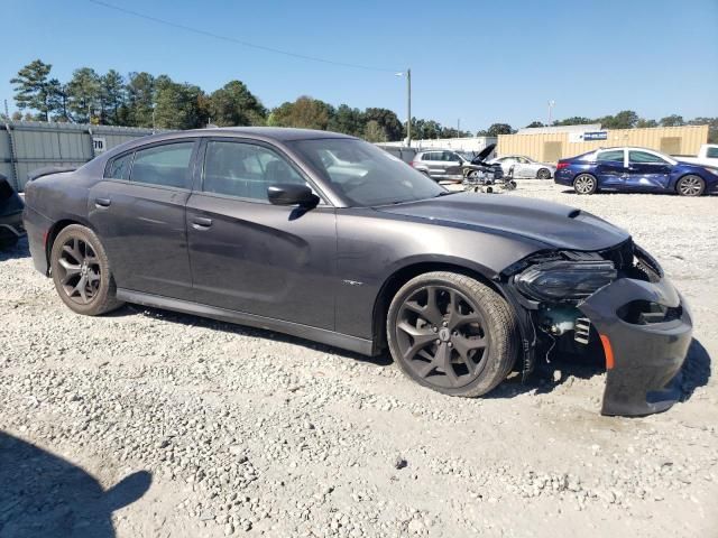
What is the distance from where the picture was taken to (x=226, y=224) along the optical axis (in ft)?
12.1

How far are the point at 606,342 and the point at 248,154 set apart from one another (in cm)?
256

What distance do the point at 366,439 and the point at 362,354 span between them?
0.88 metres

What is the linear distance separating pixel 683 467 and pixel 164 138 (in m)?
3.96

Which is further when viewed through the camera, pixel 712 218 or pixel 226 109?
pixel 226 109

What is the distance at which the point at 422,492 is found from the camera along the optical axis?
7.62 feet

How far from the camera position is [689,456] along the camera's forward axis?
100 inches

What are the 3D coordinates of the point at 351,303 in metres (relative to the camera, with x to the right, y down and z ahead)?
(-0.04, 0.21, 3.32)

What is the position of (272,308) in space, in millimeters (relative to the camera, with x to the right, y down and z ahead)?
(-567, 260, 3607)

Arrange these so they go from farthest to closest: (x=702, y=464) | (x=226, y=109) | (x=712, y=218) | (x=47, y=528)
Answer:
(x=226, y=109) → (x=712, y=218) → (x=702, y=464) → (x=47, y=528)

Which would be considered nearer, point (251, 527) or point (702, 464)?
point (251, 527)

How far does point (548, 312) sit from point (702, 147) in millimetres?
18030

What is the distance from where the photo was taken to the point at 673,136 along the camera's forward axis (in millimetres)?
42156

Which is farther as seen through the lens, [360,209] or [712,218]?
[712,218]

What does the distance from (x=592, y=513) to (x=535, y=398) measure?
97cm

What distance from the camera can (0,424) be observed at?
2848 mm

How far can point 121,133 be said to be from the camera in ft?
66.2

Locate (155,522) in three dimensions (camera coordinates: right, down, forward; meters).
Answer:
(-0.78, 0.97, 2.12)

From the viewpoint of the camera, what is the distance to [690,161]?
16438 millimetres

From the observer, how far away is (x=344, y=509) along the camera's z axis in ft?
7.25

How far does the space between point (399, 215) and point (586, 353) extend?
4.53ft

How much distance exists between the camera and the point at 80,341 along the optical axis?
4035 mm

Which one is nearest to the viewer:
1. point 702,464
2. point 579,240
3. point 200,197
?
point 702,464
